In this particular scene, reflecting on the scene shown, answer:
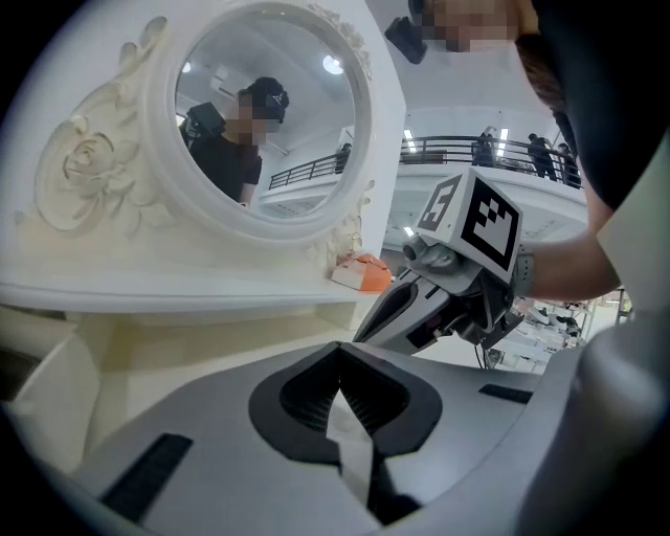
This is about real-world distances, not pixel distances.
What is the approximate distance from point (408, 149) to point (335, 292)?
3851 mm

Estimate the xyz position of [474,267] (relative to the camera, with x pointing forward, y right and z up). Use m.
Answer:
(0.089, 0.095, 0.000)

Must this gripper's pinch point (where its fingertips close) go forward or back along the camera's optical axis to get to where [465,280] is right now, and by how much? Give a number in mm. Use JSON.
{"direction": "back", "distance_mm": 19}

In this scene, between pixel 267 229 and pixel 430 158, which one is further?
pixel 430 158

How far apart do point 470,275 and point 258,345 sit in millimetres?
256

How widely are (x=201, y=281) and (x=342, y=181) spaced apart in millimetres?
396

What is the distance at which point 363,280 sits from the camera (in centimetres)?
34.0

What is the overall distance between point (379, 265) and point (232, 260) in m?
0.325

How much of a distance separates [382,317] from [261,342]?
0.588ft

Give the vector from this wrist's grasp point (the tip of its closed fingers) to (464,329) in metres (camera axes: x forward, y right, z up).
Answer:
(0.012, 0.114, -0.006)

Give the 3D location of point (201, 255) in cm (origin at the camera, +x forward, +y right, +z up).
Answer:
(18.0, -18.7, 1.6)

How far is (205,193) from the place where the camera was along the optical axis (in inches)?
6.05

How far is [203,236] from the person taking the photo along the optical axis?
17.4 cm

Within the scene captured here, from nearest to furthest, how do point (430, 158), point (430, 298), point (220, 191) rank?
point (430, 298) → point (220, 191) → point (430, 158)

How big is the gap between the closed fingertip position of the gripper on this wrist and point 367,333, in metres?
0.047

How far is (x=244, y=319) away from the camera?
0.809 feet

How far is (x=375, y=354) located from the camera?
0.090 m

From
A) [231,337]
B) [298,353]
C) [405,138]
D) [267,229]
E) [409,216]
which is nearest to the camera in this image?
[298,353]

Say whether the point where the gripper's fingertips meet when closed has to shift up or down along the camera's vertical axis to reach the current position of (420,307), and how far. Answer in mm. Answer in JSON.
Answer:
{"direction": "up", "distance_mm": 22}

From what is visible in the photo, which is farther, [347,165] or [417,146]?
[417,146]

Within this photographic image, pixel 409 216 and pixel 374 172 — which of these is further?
pixel 409 216

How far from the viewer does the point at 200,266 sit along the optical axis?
0.595 ft

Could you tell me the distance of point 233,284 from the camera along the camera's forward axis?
0.517 feet

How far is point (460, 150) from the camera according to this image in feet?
6.862

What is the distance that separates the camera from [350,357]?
0.295 ft

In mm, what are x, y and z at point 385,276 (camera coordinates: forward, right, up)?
(407, 129, -26)

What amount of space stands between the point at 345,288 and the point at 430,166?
3.027 meters
